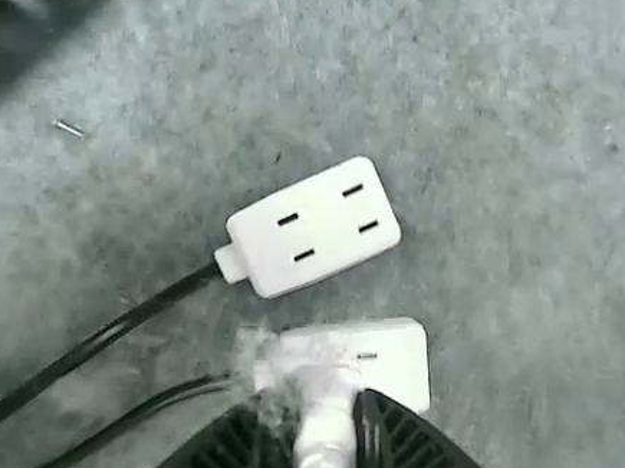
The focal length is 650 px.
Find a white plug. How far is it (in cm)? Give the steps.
Position in the image: (329, 223)
Endpoints: (222, 270), (386, 197)
Apparent size = √((386 - 222)² + (270 - 197)²) = 180 px
Real size ≈ 5.7 cm
Distance from the camera = focal length × real size / apparent size = 650 × 5.7 / 180 = 20.6 cm
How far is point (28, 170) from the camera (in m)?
0.206
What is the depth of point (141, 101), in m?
0.207
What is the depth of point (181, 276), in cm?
21.8
